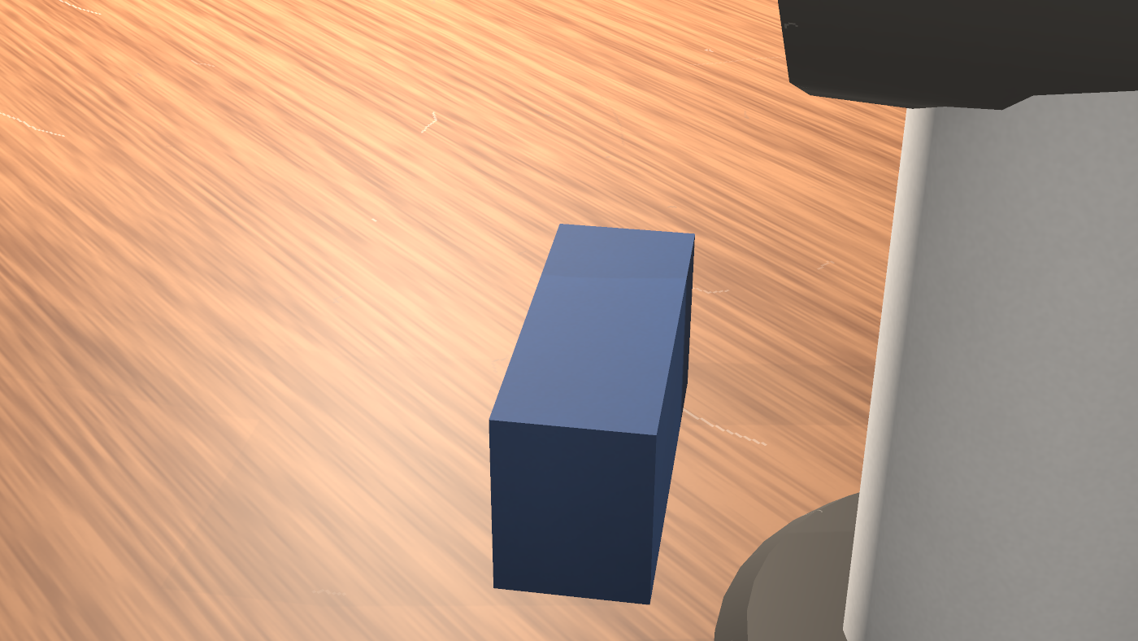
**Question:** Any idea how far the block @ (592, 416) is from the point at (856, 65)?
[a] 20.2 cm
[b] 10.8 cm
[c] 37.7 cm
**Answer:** [b]

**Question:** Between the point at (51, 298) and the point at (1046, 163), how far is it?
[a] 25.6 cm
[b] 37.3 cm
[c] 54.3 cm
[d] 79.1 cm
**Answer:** [a]

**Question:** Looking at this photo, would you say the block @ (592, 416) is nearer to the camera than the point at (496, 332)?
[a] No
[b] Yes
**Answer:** [b]

